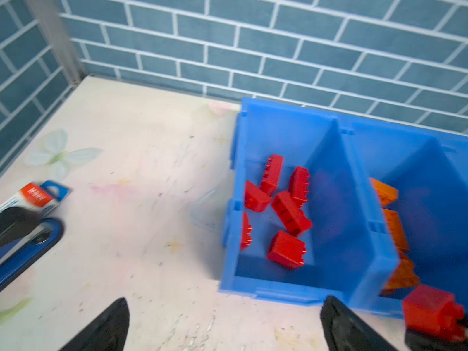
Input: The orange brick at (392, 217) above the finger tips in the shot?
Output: Yes.
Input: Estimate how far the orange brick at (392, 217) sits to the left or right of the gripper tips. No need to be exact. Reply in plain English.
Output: About 27 centimetres to the right.
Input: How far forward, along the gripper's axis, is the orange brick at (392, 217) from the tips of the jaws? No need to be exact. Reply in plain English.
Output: 20 centimetres in the pointing direction.
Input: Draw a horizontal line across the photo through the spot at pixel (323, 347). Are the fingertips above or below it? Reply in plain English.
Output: The fingertips appear above the spot at pixel (323, 347) in the photo.
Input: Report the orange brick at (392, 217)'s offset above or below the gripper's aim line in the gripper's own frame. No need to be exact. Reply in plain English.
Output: You'd move 9 centimetres down.
